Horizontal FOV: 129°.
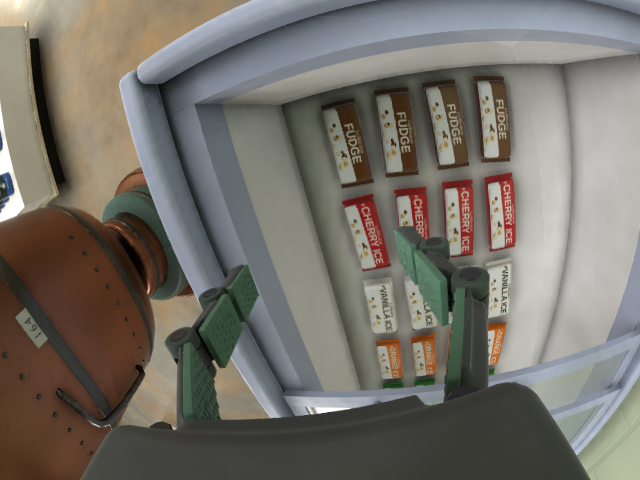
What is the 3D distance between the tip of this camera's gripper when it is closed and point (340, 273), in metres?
0.446

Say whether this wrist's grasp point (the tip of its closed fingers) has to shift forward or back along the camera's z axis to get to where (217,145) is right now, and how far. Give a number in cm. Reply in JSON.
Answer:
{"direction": "forward", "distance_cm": 11.1}

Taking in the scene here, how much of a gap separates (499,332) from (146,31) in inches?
65.03

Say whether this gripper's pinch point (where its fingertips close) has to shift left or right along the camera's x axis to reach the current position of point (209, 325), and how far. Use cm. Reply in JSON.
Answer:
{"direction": "left", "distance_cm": 5.3}

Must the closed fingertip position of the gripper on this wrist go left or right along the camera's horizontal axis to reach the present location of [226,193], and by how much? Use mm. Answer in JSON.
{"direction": "left", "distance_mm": 101}

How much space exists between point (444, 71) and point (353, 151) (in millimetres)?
222

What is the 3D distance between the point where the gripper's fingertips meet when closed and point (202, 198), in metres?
0.187

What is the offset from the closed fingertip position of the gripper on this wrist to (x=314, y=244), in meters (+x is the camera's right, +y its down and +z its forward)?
(-0.013, -0.011, 0.388)

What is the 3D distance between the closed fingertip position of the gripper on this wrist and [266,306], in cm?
18.8

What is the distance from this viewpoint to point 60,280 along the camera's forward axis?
0.834 feet

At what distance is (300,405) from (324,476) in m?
0.429

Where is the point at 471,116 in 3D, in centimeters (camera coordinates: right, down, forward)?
(26.8, -21.8, 42.3)

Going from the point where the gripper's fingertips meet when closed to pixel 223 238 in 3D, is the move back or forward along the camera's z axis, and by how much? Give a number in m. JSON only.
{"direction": "forward", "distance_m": 0.135}

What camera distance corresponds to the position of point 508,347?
61.2 cm

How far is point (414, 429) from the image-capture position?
0.115ft

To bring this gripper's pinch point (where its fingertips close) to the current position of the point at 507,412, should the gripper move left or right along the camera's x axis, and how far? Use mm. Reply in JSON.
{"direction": "right", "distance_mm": 27}

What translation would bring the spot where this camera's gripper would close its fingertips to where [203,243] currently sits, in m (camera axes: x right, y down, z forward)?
(-0.128, -0.016, 0.123)

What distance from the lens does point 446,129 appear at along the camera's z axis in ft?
1.382

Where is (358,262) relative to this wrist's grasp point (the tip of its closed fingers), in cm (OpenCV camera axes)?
(7.8, 2.7, 42.1)

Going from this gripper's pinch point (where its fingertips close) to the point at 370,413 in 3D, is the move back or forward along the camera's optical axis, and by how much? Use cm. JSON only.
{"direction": "back", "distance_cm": 12.3}
